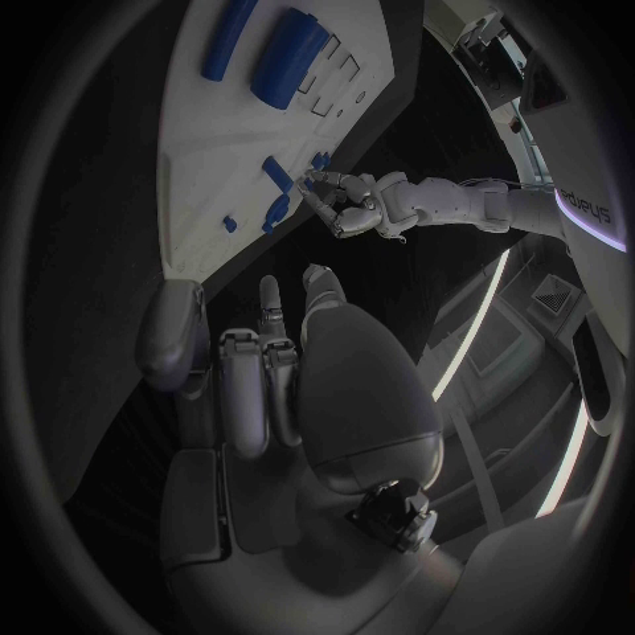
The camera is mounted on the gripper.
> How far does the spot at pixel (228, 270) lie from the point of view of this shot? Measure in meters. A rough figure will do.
0.36
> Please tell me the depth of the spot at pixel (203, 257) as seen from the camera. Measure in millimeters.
212
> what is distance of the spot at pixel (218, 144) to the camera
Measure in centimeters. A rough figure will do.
10
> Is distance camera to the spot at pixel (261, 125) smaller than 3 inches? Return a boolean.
False
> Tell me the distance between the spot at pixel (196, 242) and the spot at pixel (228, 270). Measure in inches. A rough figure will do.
8
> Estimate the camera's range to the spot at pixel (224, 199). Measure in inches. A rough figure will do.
6
